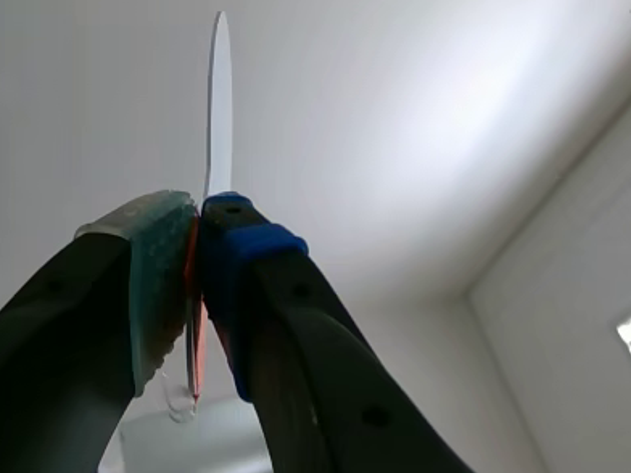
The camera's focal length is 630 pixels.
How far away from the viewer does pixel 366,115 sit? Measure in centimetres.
140.3 centimetres
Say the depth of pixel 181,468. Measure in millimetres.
2665 millimetres
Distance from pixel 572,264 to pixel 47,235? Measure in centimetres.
153.7 centimetres
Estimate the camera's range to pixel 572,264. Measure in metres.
2.020 metres
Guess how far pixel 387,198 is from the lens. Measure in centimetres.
175.9 centimetres
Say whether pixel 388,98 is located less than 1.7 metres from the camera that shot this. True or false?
True
